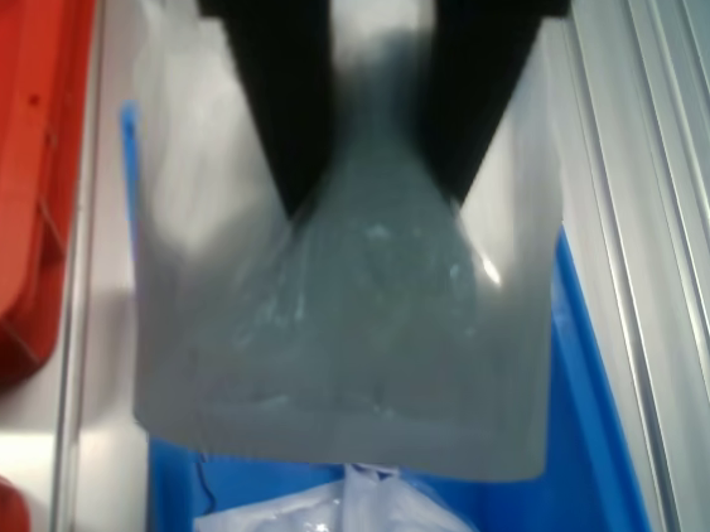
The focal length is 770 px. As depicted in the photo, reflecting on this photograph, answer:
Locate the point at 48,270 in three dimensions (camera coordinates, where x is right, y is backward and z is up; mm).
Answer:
(-131, -330, -2)

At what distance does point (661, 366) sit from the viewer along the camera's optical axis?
16.24 inches

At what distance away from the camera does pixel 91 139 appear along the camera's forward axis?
39.7 centimetres

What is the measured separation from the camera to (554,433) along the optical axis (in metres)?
0.278

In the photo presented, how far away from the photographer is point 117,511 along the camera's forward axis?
1.096 ft

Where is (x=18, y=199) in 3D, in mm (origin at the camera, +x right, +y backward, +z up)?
(-128, -295, 25)

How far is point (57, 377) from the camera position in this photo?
35.0 cm

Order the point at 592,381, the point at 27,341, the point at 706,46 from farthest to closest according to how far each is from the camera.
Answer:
the point at 706,46
the point at 27,341
the point at 592,381

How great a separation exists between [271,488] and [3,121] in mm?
226

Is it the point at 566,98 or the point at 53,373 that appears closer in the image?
the point at 53,373

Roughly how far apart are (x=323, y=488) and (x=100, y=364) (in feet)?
0.392

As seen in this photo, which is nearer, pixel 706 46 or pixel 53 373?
pixel 53 373

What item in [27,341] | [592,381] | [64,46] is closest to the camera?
[592,381]

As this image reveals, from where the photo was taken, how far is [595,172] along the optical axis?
1.477 feet

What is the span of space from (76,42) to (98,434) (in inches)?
7.31

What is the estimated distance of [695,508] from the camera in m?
0.387

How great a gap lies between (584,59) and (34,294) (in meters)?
0.348

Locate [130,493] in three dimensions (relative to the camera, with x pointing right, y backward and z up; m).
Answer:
(-0.098, -0.338, -0.100)

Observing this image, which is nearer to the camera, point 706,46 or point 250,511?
point 250,511

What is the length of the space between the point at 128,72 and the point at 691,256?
32.9 cm

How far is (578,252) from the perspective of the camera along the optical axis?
0.428 m

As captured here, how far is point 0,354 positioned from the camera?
12.17 inches

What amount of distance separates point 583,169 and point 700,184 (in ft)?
0.243
